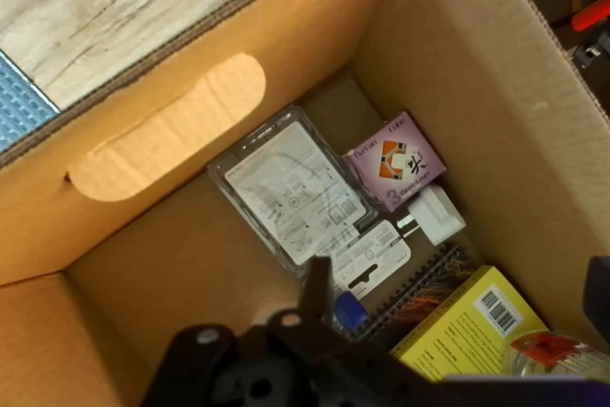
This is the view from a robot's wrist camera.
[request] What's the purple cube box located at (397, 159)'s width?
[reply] 65 mm.
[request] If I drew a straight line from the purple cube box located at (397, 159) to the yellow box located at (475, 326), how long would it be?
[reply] 170 mm.
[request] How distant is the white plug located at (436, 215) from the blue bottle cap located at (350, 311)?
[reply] 110 mm.
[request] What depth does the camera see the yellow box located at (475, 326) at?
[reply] 430 mm.
